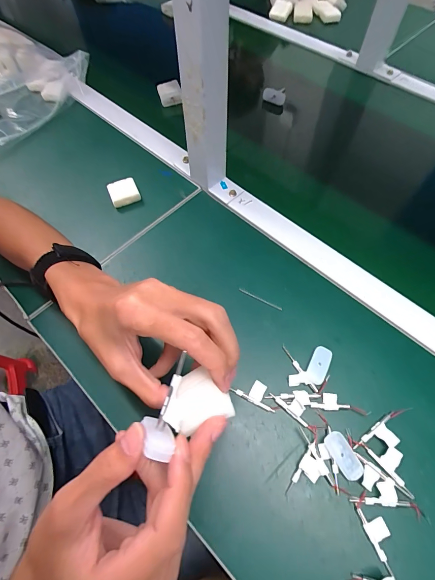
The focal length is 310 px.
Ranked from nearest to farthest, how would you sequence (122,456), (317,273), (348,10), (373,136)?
(122,456) → (317,273) → (373,136) → (348,10)

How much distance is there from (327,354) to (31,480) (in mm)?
398

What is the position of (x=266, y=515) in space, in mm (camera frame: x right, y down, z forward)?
(46, 212, 293)

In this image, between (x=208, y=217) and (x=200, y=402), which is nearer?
(x=200, y=402)

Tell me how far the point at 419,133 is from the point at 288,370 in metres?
0.66

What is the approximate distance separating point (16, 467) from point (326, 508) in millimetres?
362

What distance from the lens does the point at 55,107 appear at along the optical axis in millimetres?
619

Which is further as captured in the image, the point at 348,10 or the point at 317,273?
the point at 348,10

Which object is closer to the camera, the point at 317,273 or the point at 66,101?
the point at 317,273

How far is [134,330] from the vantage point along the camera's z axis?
8.17 inches

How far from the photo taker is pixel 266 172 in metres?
1.85

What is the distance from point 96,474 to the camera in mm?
178

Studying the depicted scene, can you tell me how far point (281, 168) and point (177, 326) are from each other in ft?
6.55

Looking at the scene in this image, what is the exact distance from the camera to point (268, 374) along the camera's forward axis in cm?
34.1

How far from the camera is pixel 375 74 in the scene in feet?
2.26

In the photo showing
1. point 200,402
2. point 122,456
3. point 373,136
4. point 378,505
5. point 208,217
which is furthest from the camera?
point 373,136

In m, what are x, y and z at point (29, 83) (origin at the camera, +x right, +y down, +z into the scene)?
(-0.377, -0.415, 0.625)

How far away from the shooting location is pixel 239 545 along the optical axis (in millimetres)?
283

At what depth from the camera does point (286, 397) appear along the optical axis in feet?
1.09

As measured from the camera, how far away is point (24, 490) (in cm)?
38.5

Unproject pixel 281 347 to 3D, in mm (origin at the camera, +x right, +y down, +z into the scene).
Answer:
(73, 66, 359)

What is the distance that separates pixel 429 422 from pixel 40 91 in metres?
0.84

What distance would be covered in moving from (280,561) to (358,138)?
2.907 feet
